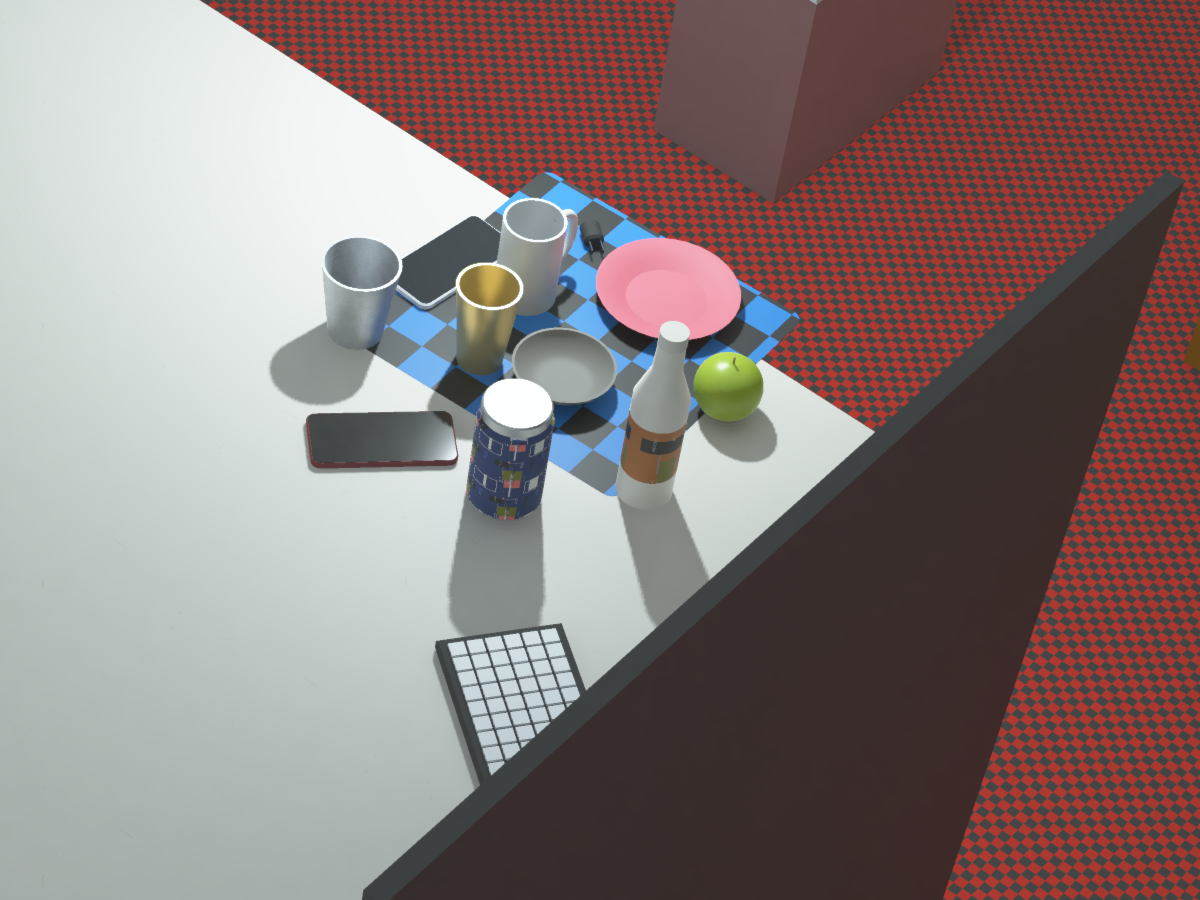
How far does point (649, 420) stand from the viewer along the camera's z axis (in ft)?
11.039

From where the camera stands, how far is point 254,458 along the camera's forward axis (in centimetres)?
343.9

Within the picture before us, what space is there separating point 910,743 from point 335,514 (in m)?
0.638

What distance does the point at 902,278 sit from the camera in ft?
16.131

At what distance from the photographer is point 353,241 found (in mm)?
3543

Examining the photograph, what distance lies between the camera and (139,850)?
10.107 ft

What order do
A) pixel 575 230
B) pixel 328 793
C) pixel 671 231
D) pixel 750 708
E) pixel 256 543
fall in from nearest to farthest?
pixel 750 708, pixel 328 793, pixel 256 543, pixel 575 230, pixel 671 231

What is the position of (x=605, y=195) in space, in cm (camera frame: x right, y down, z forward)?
(0.8, -37.9, 496.1)

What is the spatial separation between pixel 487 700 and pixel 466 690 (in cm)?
2.3

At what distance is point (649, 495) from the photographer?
3.441 metres

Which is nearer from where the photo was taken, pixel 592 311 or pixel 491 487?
pixel 491 487

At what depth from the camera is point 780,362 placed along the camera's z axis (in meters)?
4.761

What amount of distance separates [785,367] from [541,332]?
1219 mm

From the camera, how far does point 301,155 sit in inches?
148.41

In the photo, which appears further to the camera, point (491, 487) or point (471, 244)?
point (471, 244)

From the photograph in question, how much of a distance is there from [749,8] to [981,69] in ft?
2.015

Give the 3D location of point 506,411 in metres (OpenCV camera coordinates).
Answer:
(-0.094, -0.039, 3.339)
